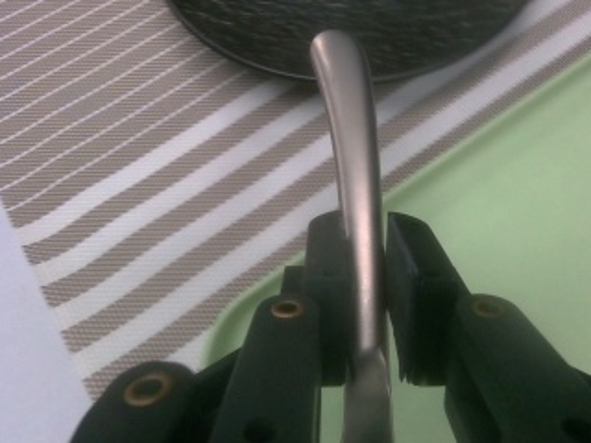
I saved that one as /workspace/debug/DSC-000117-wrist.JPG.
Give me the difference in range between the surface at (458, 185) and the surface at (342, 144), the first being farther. 7.9 centimetres.
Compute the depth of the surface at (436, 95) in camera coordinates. 19.6 centimetres.
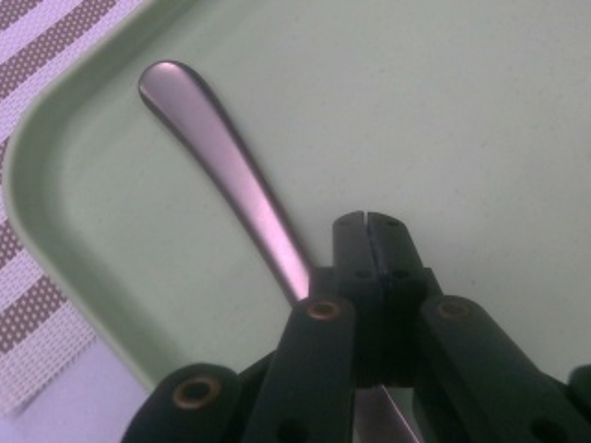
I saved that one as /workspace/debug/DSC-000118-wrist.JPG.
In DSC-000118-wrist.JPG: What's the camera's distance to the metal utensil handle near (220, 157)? 12.3 centimetres.
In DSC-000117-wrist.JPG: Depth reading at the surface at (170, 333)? 17.3 centimetres.
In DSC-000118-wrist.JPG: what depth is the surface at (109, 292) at 12.0 centimetres.
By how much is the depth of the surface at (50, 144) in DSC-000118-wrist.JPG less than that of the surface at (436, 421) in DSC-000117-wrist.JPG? 2.2 centimetres.
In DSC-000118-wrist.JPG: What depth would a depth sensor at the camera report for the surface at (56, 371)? 12.1 centimetres.
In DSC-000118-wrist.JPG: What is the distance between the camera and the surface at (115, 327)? 11.1 centimetres.
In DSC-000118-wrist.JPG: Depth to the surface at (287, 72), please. 12.9 centimetres.
